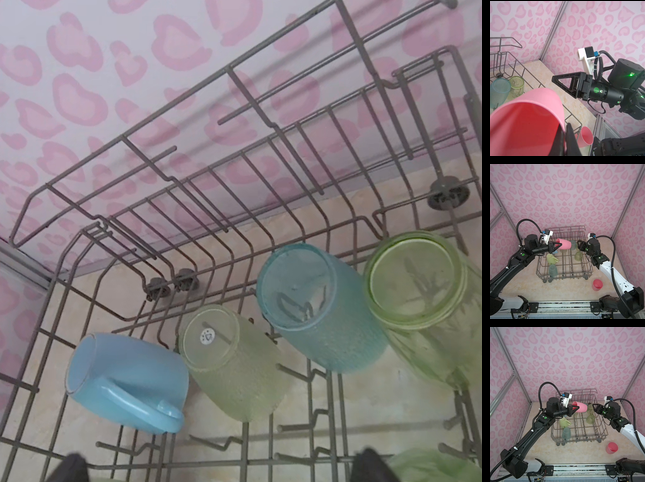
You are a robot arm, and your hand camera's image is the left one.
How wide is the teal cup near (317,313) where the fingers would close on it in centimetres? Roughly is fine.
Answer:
6
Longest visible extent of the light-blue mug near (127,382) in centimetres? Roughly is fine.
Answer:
12
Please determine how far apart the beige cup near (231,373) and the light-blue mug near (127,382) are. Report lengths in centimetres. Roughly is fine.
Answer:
12
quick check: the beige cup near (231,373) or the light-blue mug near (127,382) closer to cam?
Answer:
beige cup
